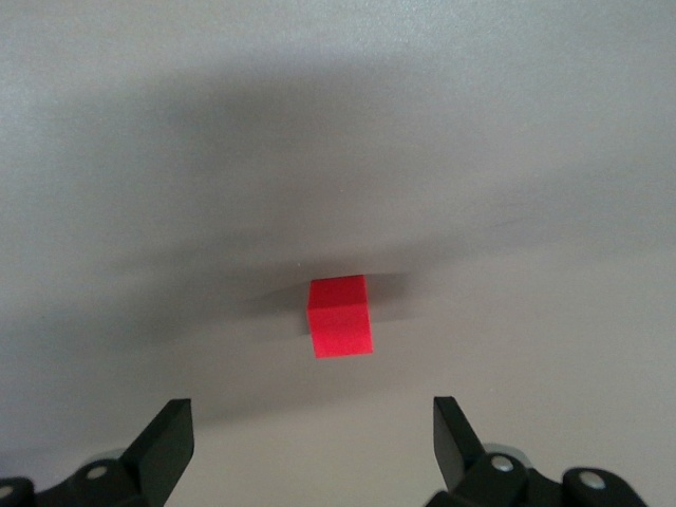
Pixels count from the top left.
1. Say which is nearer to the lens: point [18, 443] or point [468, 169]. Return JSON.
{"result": "point [468, 169]"}
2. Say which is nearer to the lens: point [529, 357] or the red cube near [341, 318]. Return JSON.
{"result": "red cube near [341, 318]"}
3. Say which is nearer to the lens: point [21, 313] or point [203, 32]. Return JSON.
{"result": "point [203, 32]"}
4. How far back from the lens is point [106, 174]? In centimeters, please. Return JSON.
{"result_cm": 23.1}
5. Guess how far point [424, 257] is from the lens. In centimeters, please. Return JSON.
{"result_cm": 25.5}
